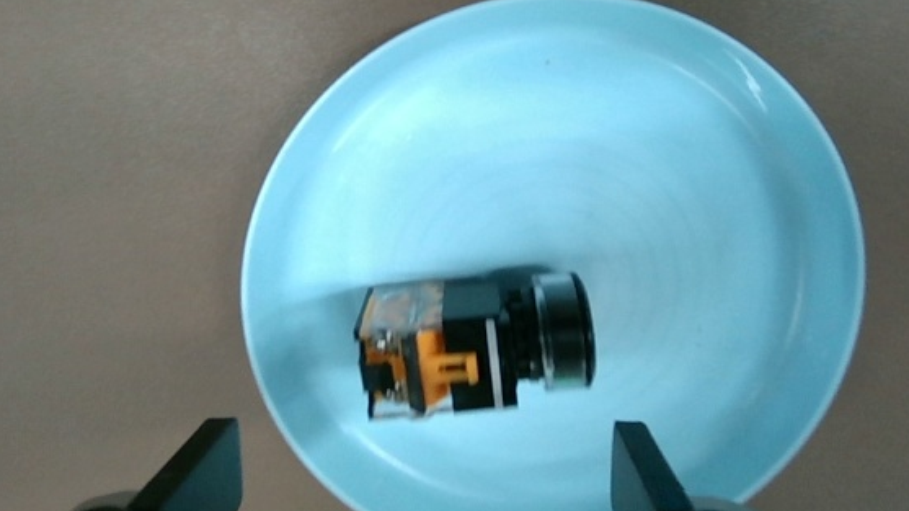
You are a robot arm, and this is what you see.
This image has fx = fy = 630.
Q1. Hit the blue plate at (722, 110) from its right side, as seen in the image: would it move toward the picture's middle?
A1. yes

Q2. If you swept your gaze across the photo from one side edge to the other, which edge, right or left, should you start from to reach the shallow light-blue plate at (722, 159) as late as possible?
A2. left

Q3. If the blue plate at (722, 110) must leave the photo by the nearest side, which way does it travel, left or right?
A3. right

